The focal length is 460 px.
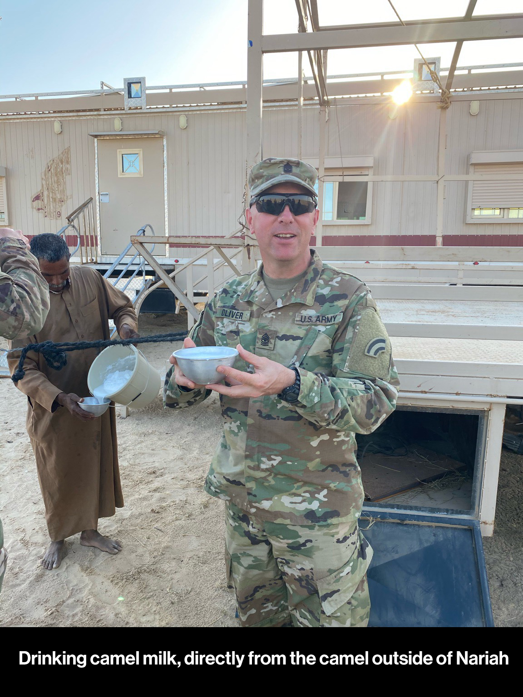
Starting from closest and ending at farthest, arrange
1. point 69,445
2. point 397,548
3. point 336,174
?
point 397,548, point 69,445, point 336,174

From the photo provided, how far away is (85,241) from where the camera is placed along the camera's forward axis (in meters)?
9.32

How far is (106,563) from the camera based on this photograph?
2748 mm

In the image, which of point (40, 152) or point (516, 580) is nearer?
point (516, 580)

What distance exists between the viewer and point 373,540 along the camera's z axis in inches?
88.3

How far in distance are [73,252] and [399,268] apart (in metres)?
6.78

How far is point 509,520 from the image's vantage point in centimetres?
304

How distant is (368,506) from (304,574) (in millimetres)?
912

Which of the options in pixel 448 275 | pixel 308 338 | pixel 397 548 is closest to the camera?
pixel 308 338

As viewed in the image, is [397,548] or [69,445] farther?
[69,445]

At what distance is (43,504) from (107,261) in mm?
6851

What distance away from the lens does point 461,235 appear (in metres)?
8.34

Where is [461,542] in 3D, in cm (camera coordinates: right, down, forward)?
(94, 91, 218)

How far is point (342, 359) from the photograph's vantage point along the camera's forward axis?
1428 mm

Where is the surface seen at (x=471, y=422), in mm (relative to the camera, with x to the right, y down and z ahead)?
(1462, 516, 3227)

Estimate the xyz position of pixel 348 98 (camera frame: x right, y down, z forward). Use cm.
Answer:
(155, -447, 828)

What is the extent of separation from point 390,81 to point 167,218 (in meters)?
4.79

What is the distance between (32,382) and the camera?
244 centimetres

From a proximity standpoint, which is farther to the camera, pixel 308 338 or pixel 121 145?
pixel 121 145

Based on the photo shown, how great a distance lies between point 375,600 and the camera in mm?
2049

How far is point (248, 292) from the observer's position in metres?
1.68

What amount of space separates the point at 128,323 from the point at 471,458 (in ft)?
7.89

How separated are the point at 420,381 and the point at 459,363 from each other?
0.20 meters
